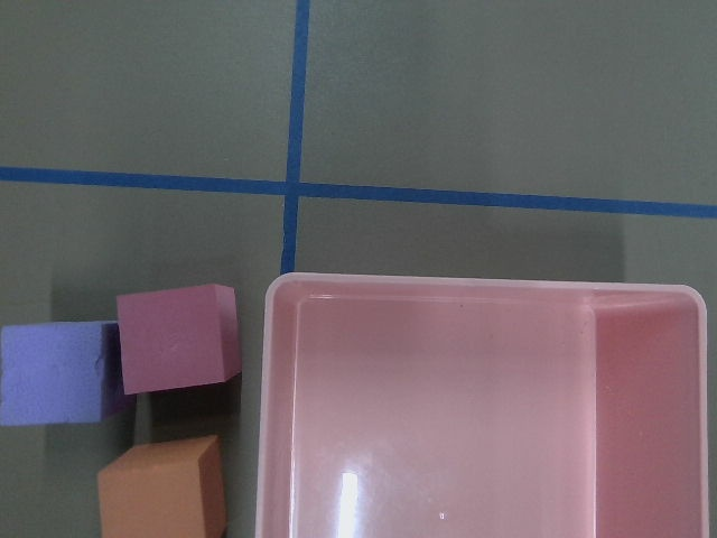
Q1. What is the distance between the camera and the spot at (x=47, y=168)?
A1. Approximately 370 mm

Q2. What is the depth value of the spot at (x=207, y=392)?
A2. Approximately 367 mm

Q3. Please tell me the depth of the spot at (x=514, y=333) as seen from the camera.
A3. Approximately 380 mm

